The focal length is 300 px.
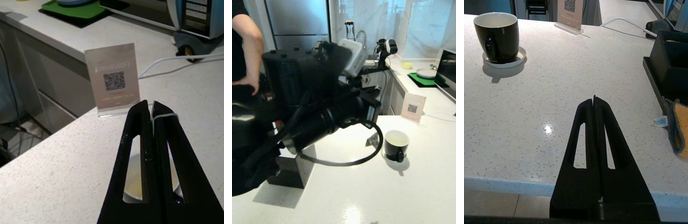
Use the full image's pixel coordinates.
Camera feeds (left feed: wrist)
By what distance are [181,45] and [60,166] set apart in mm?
443

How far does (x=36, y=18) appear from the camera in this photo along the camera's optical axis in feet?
3.705

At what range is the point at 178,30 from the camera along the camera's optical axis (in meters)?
0.831

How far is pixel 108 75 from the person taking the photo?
60.0cm

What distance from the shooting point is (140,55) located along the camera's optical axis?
2.665ft

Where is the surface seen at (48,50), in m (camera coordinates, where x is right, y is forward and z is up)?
(-0.235, 1.126, 0.228)

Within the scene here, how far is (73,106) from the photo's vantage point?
4.124 ft

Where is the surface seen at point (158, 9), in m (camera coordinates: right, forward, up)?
(0.133, 0.842, 0.290)

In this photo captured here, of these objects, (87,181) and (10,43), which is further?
(10,43)

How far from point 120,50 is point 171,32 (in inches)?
14.95

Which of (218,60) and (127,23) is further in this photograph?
(127,23)

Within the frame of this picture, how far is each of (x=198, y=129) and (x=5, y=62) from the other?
1353 millimetres

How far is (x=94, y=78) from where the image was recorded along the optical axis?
603 millimetres

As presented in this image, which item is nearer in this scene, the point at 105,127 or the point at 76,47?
the point at 105,127

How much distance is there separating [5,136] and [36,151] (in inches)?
39.35

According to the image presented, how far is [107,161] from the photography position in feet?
1.775

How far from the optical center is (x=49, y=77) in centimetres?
127.9

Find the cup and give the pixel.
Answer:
(135,181)
